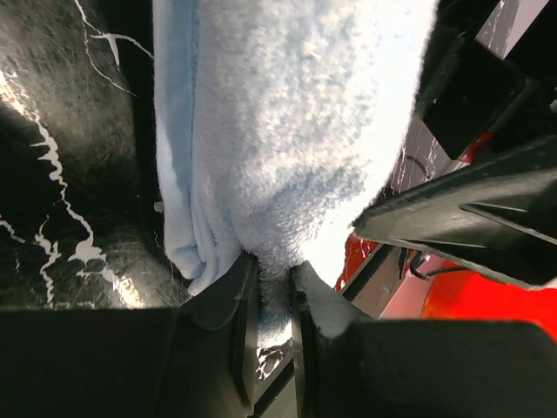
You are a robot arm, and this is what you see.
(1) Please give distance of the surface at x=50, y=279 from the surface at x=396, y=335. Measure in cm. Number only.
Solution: 12
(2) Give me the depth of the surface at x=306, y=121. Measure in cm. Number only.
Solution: 10
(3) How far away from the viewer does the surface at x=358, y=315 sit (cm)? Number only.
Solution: 8
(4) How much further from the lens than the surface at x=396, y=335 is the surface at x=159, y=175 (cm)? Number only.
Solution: 9
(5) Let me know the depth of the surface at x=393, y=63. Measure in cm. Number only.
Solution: 10
